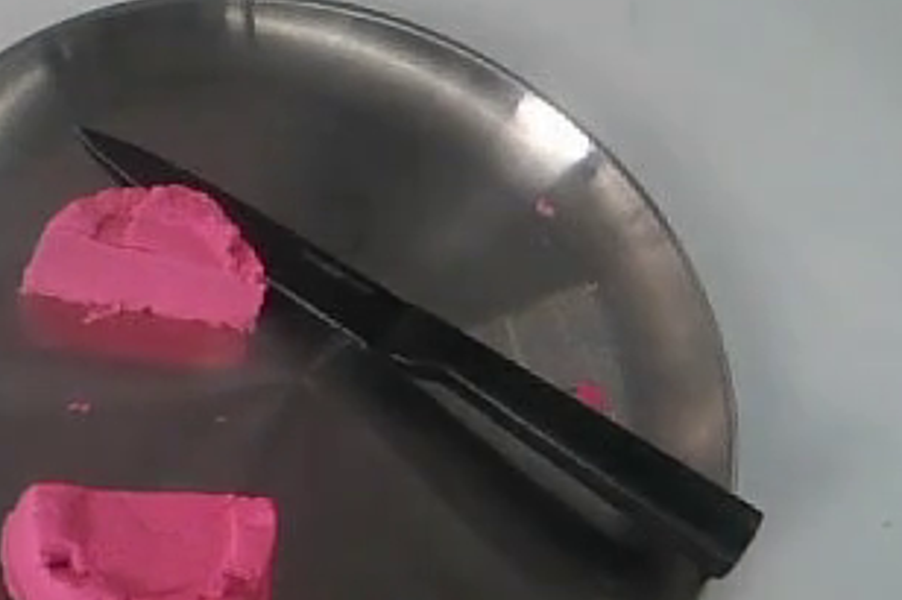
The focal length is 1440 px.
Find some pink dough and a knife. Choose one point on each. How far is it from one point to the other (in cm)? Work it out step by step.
Pink dough: at (142, 586), depth ≈ 35.5 cm
Knife: at (683, 507), depth ≈ 40.1 cm
Difference across the image ≈ 14.7 cm
Depth difference = 40.1 - 35.5 = 4.6 cm
Total distance = √(difference across the image² + depth difference²) = √(14.7² + 4.6²) = 15.4 cm
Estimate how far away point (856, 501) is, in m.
0.450
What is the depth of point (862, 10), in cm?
55.3
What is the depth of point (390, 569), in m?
0.402
